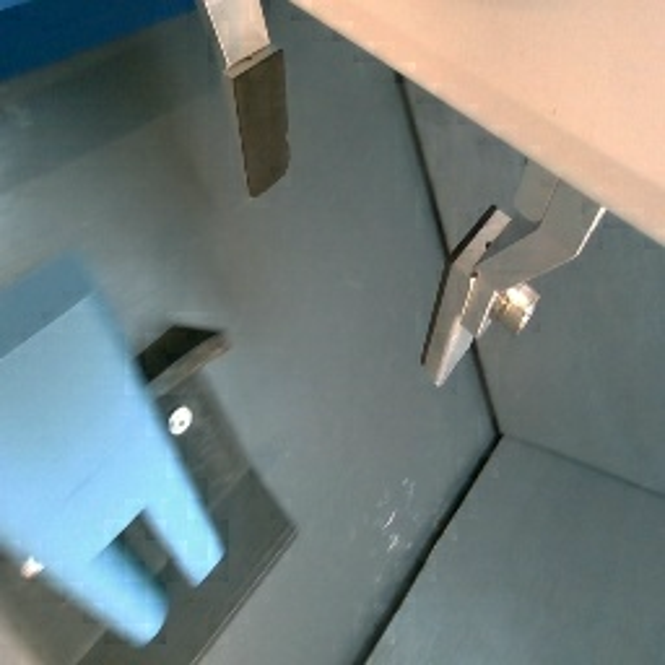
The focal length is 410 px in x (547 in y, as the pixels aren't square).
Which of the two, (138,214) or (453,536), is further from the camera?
(453,536)

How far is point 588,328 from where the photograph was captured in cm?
33.2

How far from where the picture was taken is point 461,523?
1.119 ft

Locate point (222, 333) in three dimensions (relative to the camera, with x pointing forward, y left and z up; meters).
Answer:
(0.160, 0.041, 0.000)

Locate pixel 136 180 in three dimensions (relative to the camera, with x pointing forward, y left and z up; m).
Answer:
(0.209, 0.098, 0.059)

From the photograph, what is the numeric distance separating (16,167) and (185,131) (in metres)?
0.079

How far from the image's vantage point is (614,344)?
33.2cm

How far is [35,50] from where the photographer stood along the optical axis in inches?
6.76

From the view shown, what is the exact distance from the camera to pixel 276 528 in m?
0.224

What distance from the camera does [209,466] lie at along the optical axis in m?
0.227

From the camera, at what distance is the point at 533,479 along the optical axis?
36.4 centimetres

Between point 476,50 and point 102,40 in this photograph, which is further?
point 102,40

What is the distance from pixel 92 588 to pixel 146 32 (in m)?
0.198

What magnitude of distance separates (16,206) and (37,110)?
0.035 m

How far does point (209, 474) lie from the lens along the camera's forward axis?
0.746 feet

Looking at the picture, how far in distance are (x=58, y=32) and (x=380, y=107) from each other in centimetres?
20.2

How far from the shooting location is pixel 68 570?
0.138 meters

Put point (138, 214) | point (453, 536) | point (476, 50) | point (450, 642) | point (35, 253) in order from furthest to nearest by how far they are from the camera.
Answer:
point (453, 536) → point (450, 642) → point (138, 214) → point (35, 253) → point (476, 50)

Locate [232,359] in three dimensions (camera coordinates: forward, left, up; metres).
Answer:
(0.241, 0.055, -0.012)

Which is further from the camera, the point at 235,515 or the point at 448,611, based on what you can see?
the point at 448,611

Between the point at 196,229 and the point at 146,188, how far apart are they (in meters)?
0.029

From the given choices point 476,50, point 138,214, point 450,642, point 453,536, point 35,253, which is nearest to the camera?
point 476,50

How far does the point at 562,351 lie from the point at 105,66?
361 millimetres
